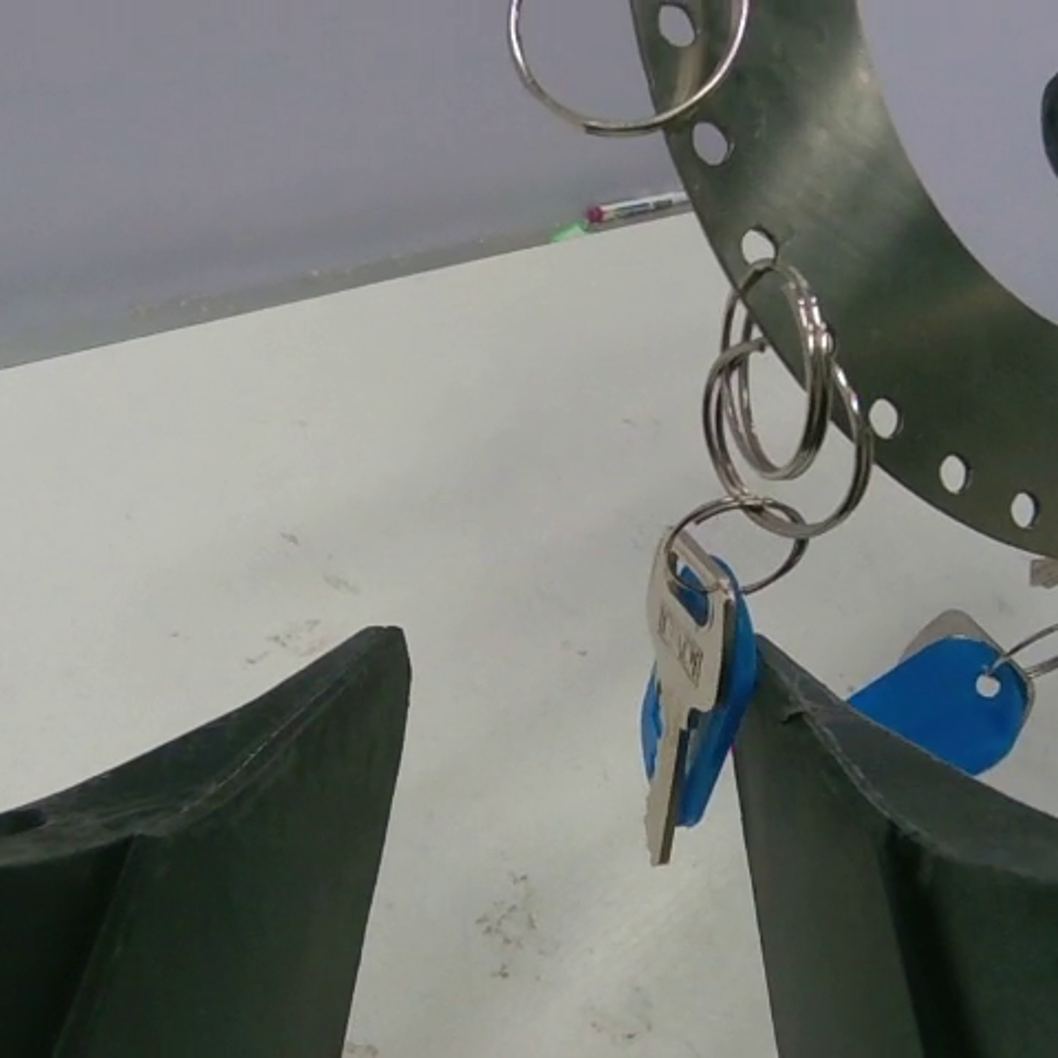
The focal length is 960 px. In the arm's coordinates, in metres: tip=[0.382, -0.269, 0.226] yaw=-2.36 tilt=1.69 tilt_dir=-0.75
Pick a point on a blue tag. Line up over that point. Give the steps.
Blue tag: at (710, 743)
Spot straight below the gripper: (565, 648)
Offset right in the image ≈ 0.018 m
Offset up in the image ≈ -0.022 m
Image right, in the arm's axes = (cos(yaw), sin(yaw)) = (cos(-2.36), sin(-2.36)) = (-0.710, -0.704)
Image up, in the arm's axes = (-sin(yaw), cos(yaw)) = (0.704, -0.710)
Move = offset right × image right + offset up × image up = 0.018 × (-0.710, -0.704) + (-0.022) × (0.704, -0.710) = (-0.028, 0.003) m
Target = tip + move = (0.382, -0.269) + (-0.028, 0.003) = (0.354, -0.266) m
Length of the move = √((-0.028)² + 0.003²) = 0.028 m
Already lined up (within 0.02 m)? 0.028 ≥ 0.02, so no
